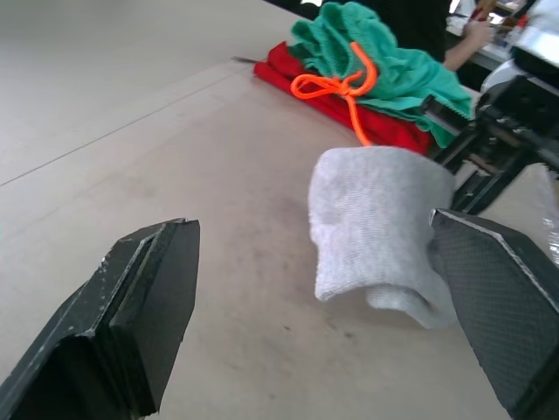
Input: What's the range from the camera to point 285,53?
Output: Somewhere near 39.4 centimetres.
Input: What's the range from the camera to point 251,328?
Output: Somewhere near 16.4 centimetres.
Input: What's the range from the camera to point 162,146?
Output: Somewhere near 24.7 centimetres.
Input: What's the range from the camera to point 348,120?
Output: Somewhere near 33.0 centimetres.
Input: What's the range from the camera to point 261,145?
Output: Somewhere near 27.9 centimetres.
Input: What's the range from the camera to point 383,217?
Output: Somewhere near 17.8 centimetres.
